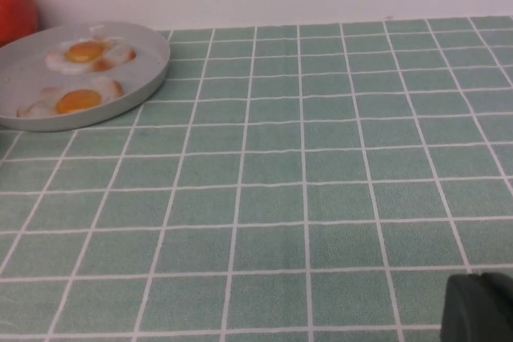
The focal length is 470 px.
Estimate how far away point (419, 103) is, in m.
0.411
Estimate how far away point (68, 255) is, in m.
0.303
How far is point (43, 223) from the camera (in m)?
0.325
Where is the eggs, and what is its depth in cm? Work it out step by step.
Pixel: (74, 100)
Endpoints: (18, 109), (120, 86)
Size in pixels = sqrt((120 - 18)**2 + (109 - 86)**2) = 105 px
Real size ~ 8.9 cm
Depth = focal length * real size / size in pixels = 470 * 8.9 / 105 = 39.8 cm
